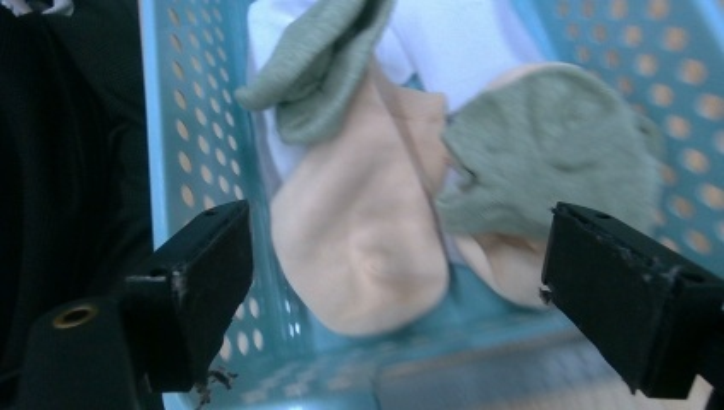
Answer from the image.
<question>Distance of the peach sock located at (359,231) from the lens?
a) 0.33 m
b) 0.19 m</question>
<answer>b</answer>
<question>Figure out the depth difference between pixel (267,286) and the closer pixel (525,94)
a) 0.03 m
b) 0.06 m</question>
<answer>a</answer>
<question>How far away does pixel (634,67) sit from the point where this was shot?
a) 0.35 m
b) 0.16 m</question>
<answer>b</answer>
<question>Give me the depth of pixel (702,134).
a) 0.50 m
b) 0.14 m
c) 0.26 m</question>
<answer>b</answer>
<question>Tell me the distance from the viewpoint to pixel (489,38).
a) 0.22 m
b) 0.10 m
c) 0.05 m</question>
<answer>a</answer>
